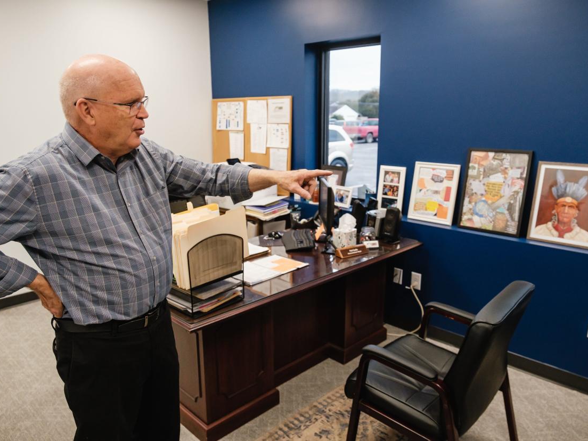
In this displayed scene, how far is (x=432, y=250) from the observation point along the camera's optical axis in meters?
3.00

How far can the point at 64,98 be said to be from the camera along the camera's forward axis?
139cm

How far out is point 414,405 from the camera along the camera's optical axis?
5.52 feet

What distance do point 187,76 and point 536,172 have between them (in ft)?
11.1

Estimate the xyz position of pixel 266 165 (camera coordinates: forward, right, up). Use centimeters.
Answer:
(414, -26, 52)

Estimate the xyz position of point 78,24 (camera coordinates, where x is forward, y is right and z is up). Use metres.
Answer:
(3.76, -1.82, 1.66)

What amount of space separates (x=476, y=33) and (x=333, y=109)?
1419 millimetres

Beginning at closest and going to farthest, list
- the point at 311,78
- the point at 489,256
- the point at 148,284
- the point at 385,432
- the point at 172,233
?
1. the point at 148,284
2. the point at 172,233
3. the point at 385,432
4. the point at 489,256
5. the point at 311,78

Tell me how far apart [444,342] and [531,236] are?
0.97 m

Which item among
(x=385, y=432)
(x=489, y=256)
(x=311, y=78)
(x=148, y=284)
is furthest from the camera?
(x=311, y=78)

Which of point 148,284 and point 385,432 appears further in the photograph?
point 385,432

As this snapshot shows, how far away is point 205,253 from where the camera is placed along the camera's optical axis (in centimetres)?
183

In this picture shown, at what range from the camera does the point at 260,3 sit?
3.93 metres

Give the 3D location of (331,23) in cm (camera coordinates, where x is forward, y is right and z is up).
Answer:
(342, 30, 155)

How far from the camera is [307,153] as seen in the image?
12.6 feet

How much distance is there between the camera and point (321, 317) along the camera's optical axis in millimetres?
2822

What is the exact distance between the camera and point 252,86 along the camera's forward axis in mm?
4187

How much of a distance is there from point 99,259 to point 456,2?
2.58m

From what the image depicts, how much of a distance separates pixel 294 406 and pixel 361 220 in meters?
1.31

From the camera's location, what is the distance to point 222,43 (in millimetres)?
4408

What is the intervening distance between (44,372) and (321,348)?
1741 millimetres

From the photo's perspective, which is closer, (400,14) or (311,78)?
(400,14)
